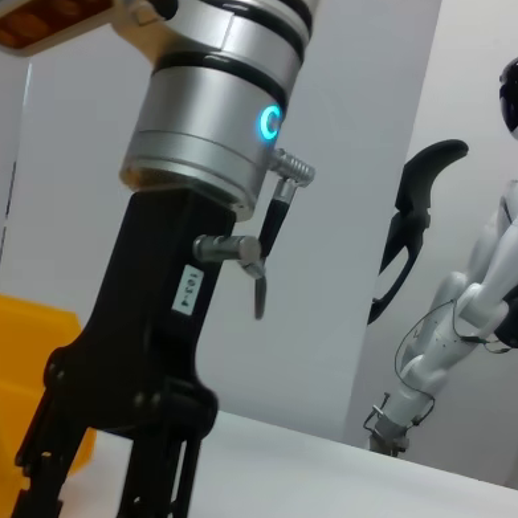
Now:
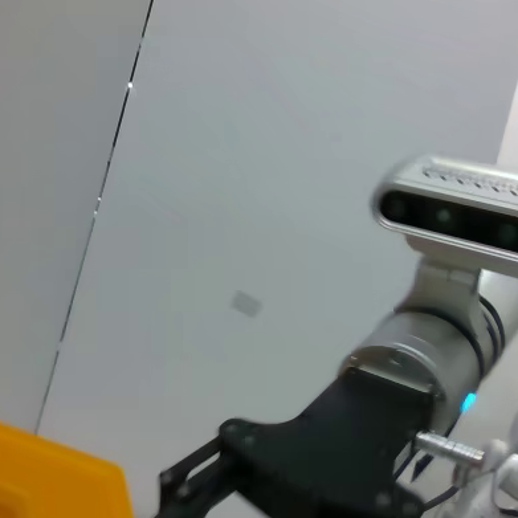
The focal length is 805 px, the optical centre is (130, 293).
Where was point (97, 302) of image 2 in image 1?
[43, 157]
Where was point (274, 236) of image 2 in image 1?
hidden
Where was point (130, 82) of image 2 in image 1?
out of view
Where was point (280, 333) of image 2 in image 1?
hidden
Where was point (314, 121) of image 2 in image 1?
out of view
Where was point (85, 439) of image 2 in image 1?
[45, 298]
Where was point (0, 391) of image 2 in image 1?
out of view
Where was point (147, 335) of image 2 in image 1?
[99, 187]
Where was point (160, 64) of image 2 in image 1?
out of view
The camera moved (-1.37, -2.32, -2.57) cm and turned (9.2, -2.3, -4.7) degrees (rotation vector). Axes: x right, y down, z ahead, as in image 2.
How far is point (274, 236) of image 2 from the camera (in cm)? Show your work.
In image 1: hidden, so can't triangulate
Depth ≈ 87.4 cm
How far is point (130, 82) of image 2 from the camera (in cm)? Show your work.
In image 1: out of view, so can't triangulate
Depth ≈ 93.6 cm
